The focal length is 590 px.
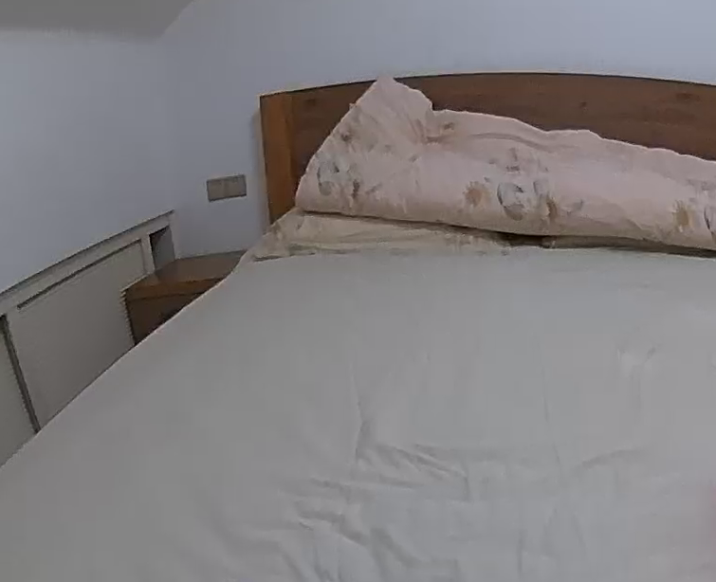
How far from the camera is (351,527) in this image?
0.544 metres

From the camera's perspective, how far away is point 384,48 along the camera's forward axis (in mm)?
1907

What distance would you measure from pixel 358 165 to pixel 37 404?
3.789 feet

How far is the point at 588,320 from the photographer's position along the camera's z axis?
1.017m

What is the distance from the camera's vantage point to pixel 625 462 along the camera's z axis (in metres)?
0.578

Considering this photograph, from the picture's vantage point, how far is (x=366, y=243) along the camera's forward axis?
5.400 feet

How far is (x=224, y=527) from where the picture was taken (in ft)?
1.872

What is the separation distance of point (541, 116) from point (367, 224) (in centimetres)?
68.9

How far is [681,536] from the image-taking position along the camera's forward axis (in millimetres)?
448

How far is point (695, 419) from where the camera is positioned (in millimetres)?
640

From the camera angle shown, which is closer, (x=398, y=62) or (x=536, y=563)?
(x=536, y=563)

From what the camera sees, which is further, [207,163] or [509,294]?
[207,163]

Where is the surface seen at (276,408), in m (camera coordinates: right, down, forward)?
(-0.118, 0.160, 0.817)

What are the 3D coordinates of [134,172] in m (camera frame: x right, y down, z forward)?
(-0.830, -0.460, 2.015)

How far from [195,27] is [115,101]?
42.9 centimetres

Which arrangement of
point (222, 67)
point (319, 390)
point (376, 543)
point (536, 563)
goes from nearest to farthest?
point (536, 563) → point (376, 543) → point (319, 390) → point (222, 67)

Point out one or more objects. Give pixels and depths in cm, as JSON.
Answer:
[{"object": "bed", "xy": [452, 441], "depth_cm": 67.4}]

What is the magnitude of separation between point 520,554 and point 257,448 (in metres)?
0.370
